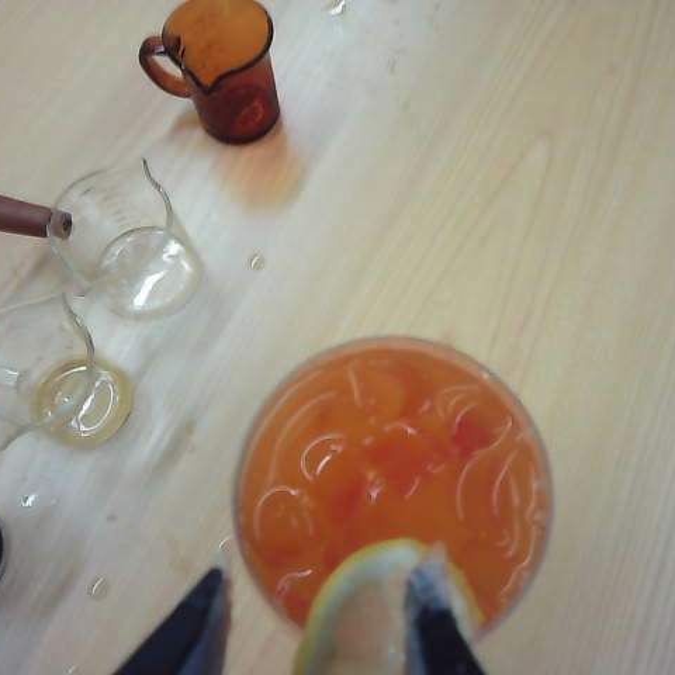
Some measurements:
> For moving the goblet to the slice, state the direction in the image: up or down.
Down.
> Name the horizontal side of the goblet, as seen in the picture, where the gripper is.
Left.
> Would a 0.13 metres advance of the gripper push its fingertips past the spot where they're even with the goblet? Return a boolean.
True
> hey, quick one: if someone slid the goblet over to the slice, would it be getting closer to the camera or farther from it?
Closer.
